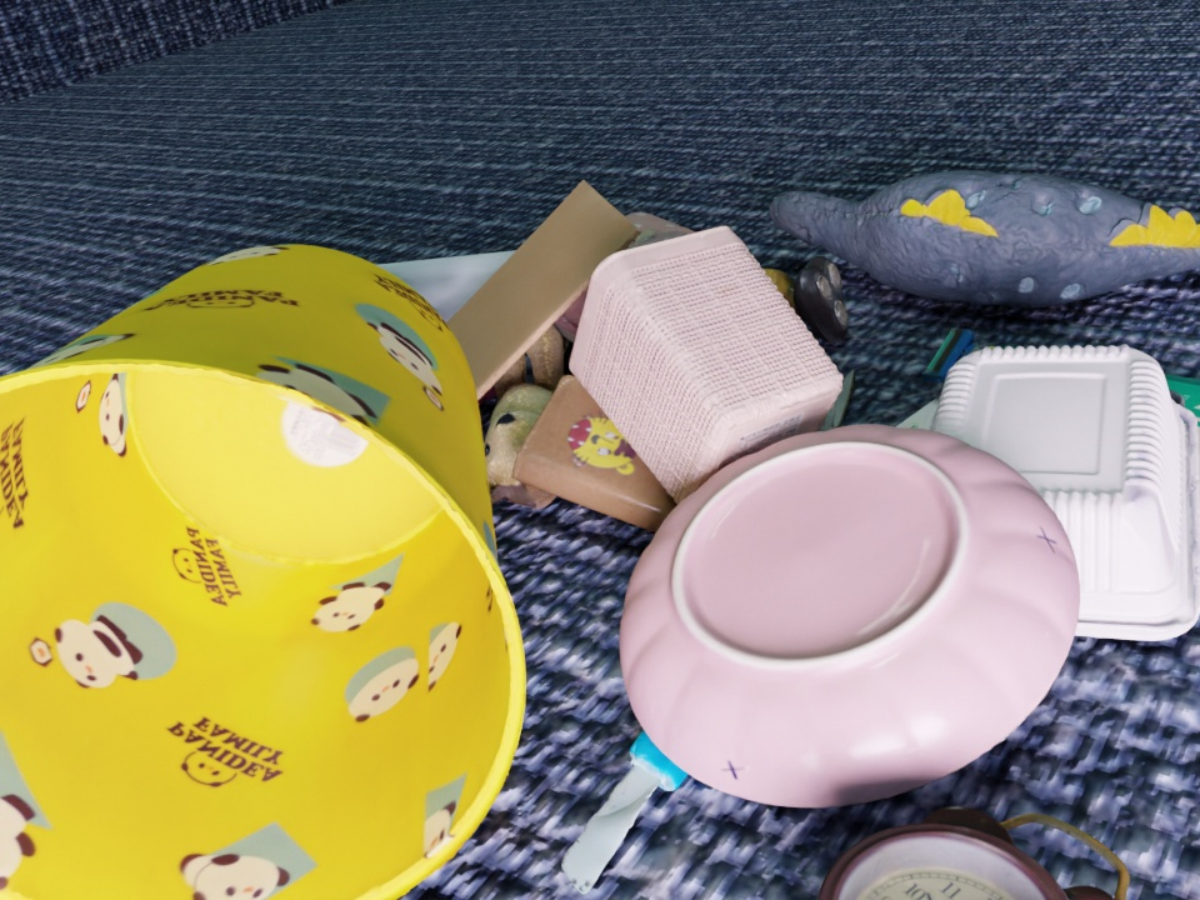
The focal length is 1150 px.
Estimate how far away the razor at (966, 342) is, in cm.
65.4
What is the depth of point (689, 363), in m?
0.538
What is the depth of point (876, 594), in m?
0.449
